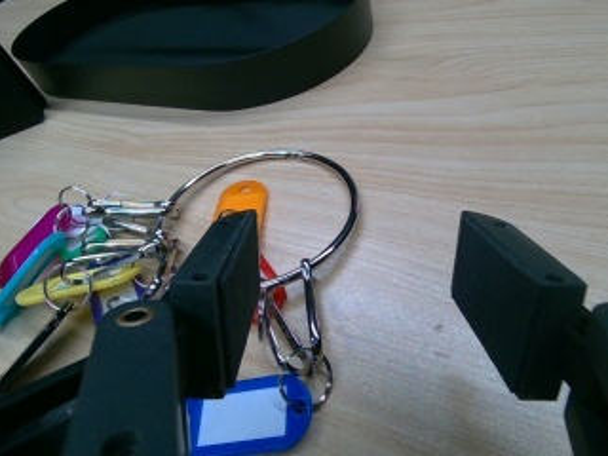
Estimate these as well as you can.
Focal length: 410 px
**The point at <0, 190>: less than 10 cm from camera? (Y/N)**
N

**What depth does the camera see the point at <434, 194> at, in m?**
0.166 m

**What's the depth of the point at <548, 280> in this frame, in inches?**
2.7 in

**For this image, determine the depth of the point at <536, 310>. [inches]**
2.7 in

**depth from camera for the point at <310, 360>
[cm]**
12.9 cm

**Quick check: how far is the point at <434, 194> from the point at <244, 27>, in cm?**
22.9 cm

